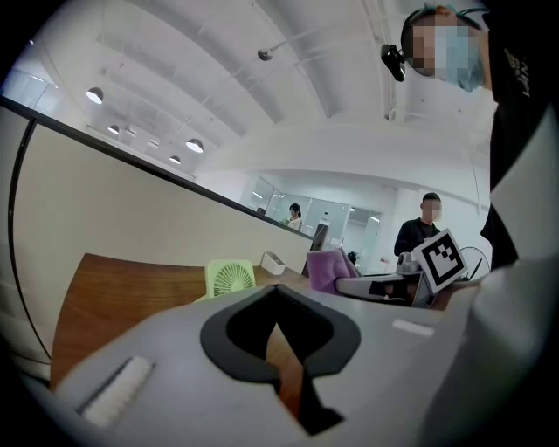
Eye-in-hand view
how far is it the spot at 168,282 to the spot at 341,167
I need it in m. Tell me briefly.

Best guess: 2.60m.

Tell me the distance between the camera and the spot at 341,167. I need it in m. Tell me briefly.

The depth is 2.13m.

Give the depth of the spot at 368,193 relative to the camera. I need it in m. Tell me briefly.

3.38m, roughly.

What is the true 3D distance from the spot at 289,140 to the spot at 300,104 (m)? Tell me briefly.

Estimated: 0.94m.

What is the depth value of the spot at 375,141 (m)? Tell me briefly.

Looks like 1.87m.

